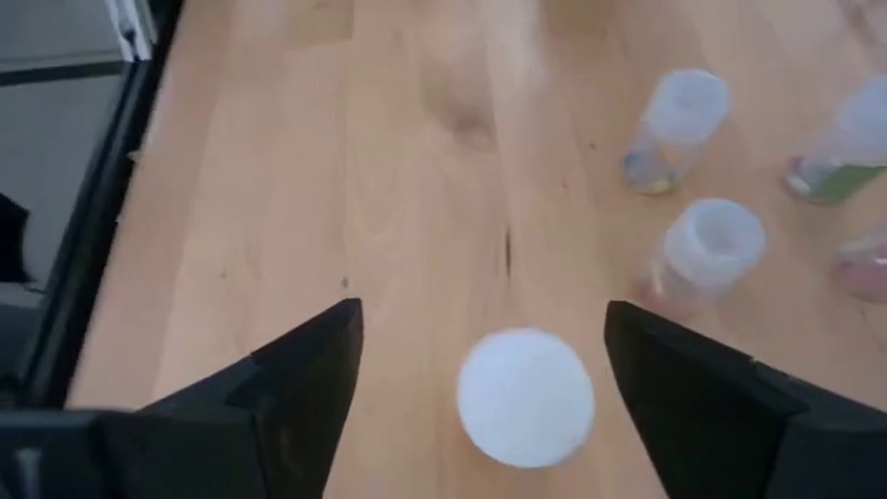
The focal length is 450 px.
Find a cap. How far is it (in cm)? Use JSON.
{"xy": [525, 395], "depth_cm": 14.6}
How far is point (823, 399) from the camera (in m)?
0.06
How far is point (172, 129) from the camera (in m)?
0.30
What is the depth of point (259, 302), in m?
0.24
